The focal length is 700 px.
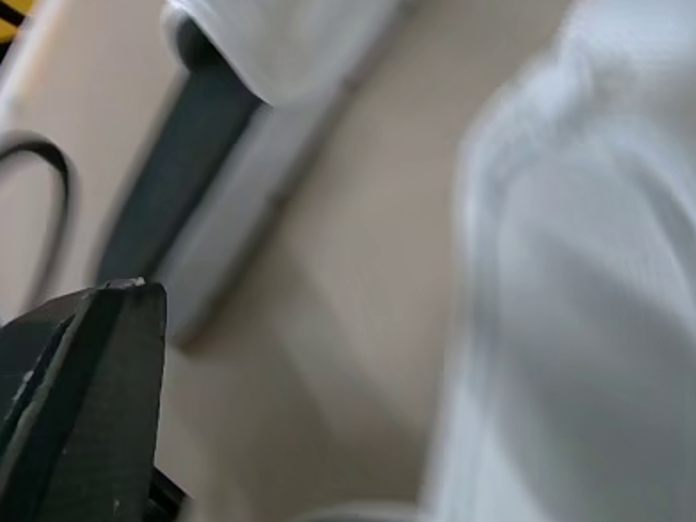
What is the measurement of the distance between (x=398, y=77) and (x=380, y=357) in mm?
100

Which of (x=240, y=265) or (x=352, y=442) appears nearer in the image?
(x=352, y=442)

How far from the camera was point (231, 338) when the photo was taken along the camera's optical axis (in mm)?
255

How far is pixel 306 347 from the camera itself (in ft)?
0.739

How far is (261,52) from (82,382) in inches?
7.03

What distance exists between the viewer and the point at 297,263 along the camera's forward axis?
242 millimetres

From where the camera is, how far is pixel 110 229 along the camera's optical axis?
0.285m

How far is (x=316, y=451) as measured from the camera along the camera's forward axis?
0.206 metres

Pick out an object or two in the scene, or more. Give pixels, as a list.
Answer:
- white strap (615, 338)

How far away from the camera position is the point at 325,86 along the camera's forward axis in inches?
9.76

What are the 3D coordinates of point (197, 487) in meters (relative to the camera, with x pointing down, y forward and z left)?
(0.077, 0.239, 0.051)

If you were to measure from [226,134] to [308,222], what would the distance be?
0.043 meters

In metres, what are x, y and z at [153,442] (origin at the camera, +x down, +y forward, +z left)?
(0.024, 0.091, 0.026)

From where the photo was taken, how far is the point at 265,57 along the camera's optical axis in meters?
0.229

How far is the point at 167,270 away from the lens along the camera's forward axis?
0.247 m

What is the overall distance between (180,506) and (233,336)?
61 mm
